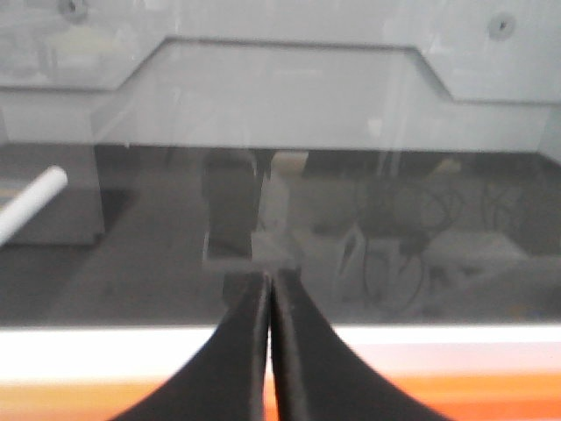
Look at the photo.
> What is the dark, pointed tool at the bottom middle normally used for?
Gripping and picking up objects
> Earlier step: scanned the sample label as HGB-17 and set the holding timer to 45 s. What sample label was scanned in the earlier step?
HGB-17
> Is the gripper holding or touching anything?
It doesn't appear to be holding anything.
> Say which is more distant from the camera: the point at <291, 399> or the point at <19, 135>.
The farther one is the point at <19, 135>.
> In this picture, how far from the camera is the white tube at <31, 205>?
I'd say 63.0 centimeters.
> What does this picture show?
A blurry close view of a grey machine-like front with a dark, shiny, reflective panel, a white strip and an orange band below it, and a dark pointed gripper in front.
